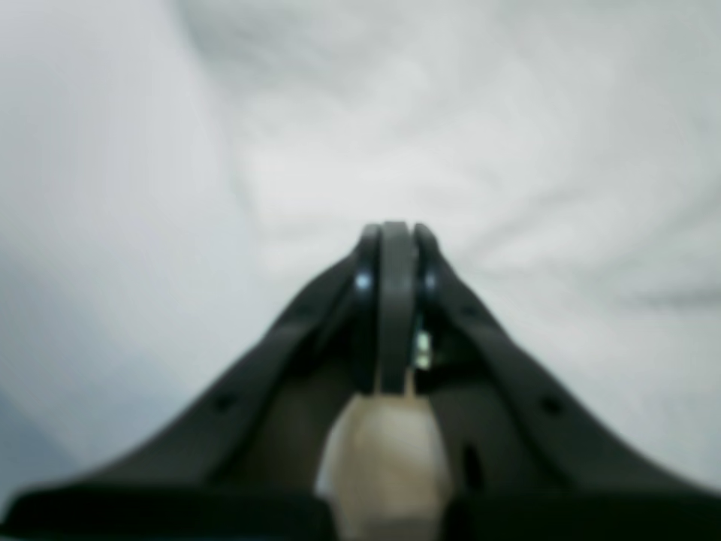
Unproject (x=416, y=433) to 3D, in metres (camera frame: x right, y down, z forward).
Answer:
(0.020, 0.058, 0.144)

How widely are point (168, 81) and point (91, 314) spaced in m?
0.089

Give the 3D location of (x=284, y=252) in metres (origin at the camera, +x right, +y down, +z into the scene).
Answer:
(-0.025, -0.006, 0.138)

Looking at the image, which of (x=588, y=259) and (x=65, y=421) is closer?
(x=588, y=259)

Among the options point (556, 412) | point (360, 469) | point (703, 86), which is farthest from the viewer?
point (360, 469)

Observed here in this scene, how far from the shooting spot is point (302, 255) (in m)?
0.137

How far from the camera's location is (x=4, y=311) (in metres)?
0.165

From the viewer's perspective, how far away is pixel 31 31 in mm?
136

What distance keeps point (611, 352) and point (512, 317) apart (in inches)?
1.31

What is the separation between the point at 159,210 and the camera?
0.143 meters

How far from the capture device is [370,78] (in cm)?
11.8

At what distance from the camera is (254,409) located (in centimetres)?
6.2

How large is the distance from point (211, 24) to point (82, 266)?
9.5 centimetres

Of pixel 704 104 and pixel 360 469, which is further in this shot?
pixel 360 469

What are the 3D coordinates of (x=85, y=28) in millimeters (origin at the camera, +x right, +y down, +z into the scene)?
(-85, -75, 132)

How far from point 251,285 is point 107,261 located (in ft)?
0.178

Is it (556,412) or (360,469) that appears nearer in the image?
(556,412)

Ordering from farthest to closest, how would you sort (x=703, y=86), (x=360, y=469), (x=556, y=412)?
(x=360, y=469) > (x=703, y=86) > (x=556, y=412)

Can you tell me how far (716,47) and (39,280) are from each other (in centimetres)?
22.9

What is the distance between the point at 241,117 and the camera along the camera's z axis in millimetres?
130

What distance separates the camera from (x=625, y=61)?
0.105 metres

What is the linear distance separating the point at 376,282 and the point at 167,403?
4.47 inches

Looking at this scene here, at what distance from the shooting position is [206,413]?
6.2cm
